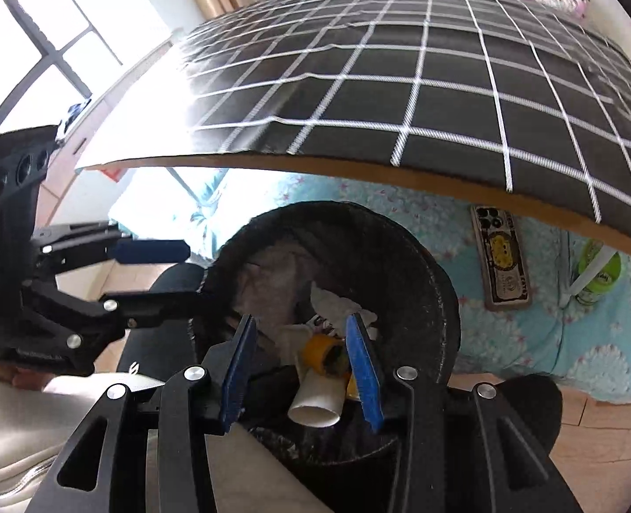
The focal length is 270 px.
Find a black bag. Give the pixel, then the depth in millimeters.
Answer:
[417, 279], 209 millimeters

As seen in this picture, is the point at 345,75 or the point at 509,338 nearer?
the point at 345,75

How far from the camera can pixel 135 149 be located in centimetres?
20.3

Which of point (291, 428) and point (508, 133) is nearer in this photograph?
point (508, 133)

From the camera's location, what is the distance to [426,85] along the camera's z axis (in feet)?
0.417

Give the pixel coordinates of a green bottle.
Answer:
[600,278]

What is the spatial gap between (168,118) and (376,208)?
1.018ft

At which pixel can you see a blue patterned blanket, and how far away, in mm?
[527,332], 274 mm

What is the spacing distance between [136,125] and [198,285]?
0.267 meters

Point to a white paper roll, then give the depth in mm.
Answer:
(320, 400), 250 mm

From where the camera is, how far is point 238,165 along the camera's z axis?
0.149 metres

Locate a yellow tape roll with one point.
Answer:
[320,349]

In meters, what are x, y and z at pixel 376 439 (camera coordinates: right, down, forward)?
(0.048, 0.141, 0.170)

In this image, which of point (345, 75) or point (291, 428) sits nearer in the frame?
point (345, 75)

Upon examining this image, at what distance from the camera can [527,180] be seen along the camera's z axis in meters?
0.083

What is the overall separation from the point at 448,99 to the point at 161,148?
20.5 cm

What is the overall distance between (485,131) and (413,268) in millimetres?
128

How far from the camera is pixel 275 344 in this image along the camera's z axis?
34.6 centimetres

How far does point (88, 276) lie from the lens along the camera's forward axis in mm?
1144

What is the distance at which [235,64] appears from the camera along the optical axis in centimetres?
23.2

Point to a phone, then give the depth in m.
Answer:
(500, 266), 0.315 m

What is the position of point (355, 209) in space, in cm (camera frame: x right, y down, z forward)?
(3.5, -4.0, 22.7)

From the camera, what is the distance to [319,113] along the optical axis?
0.134m
